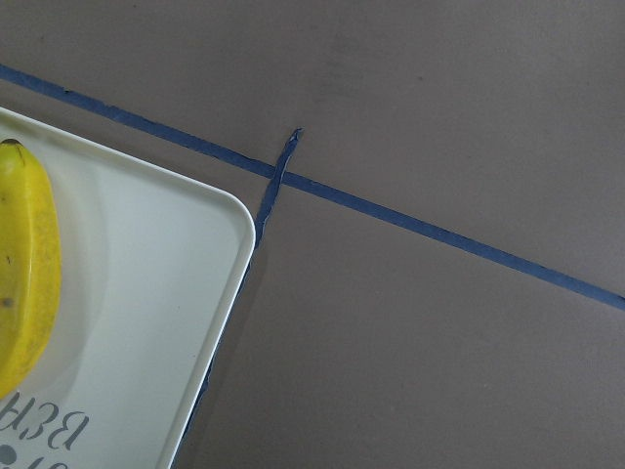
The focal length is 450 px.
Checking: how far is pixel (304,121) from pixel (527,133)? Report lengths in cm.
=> around 17.9 centimeters
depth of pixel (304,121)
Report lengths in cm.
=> around 34.7 centimeters
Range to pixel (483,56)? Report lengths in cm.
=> around 36.2 centimeters
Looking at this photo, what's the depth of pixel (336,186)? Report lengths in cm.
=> around 34.7 centimeters
